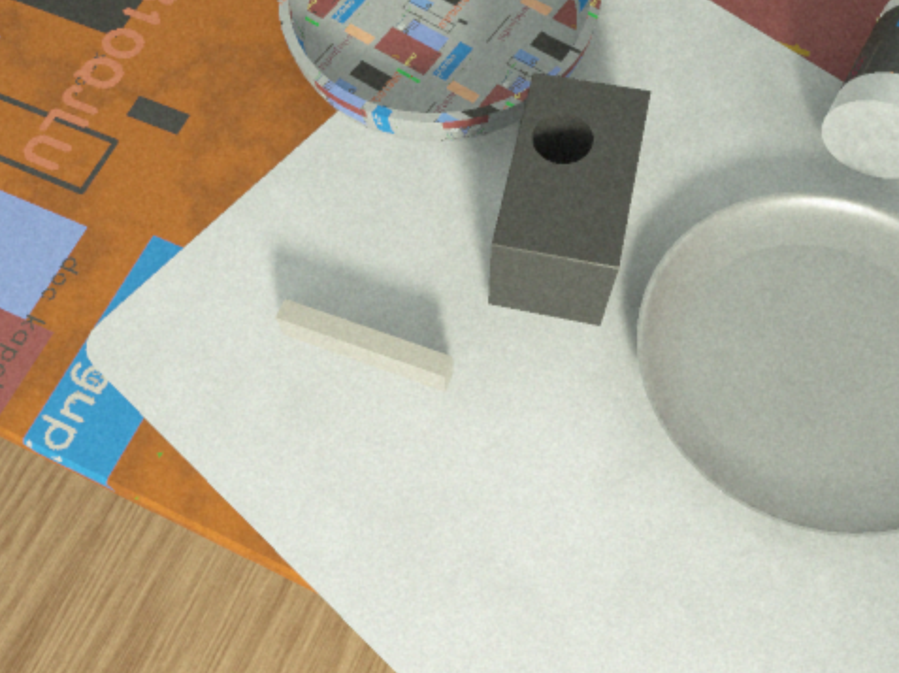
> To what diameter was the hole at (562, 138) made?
about 23 mm
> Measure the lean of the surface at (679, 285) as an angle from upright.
about 66 deg
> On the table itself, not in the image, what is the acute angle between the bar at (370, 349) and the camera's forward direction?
about 67 deg
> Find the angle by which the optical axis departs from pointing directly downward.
about 23 deg
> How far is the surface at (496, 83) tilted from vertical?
about 90 deg
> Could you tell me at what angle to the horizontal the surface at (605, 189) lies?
about 0 deg
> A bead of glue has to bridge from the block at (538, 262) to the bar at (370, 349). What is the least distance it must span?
about 33 mm
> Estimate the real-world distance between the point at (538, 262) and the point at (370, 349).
about 72 mm
